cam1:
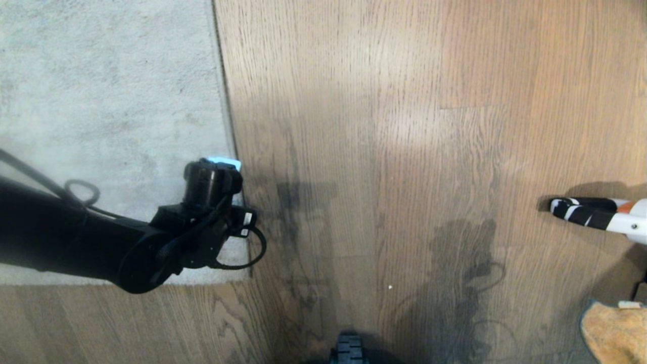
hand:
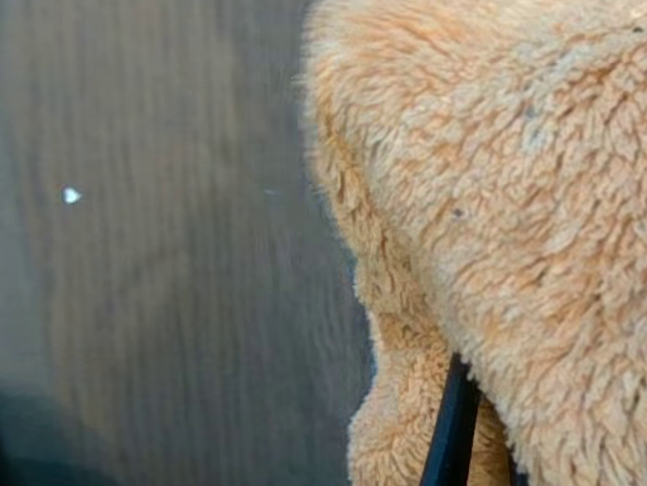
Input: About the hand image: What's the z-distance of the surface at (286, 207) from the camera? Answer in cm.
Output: 43.7 centimetres
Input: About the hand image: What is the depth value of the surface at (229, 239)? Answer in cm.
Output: 45.0 centimetres
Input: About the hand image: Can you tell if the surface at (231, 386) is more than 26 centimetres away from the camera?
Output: yes
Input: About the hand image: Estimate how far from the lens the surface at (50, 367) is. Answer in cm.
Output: 50.1 centimetres
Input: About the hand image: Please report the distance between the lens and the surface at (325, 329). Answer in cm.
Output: 45.6 centimetres
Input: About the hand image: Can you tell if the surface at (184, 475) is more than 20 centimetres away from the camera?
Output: yes
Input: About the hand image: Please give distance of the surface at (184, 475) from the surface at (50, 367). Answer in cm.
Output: 9.9 centimetres
